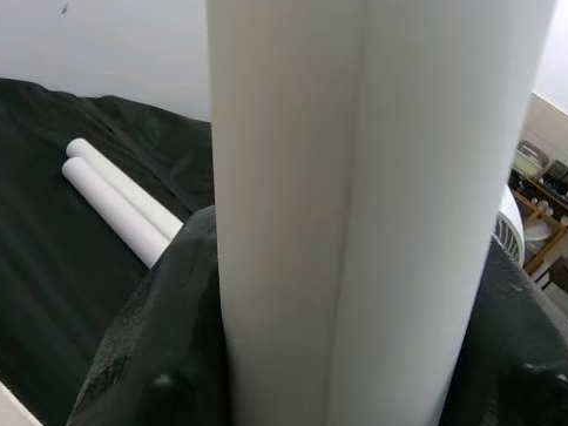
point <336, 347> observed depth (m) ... 0.056
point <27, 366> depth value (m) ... 0.315
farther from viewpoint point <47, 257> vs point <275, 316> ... point <47, 257>
